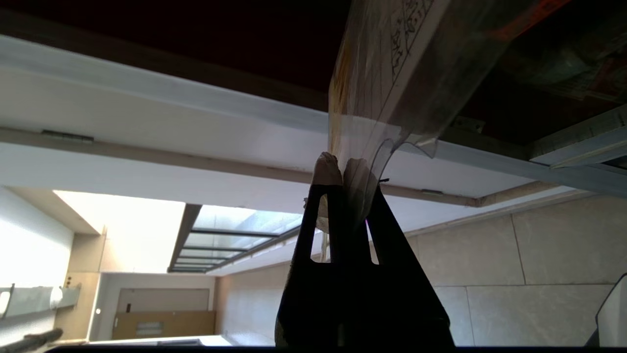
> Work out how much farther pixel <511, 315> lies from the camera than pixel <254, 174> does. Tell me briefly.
Something like 16.0 inches.
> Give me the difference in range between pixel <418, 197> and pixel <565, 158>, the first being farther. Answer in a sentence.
That's about 32.6 inches.
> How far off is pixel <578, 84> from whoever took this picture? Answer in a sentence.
I'd say 12.8 inches.
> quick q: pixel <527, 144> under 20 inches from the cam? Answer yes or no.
Yes
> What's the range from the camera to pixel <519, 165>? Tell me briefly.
Estimated at 14.3 inches.
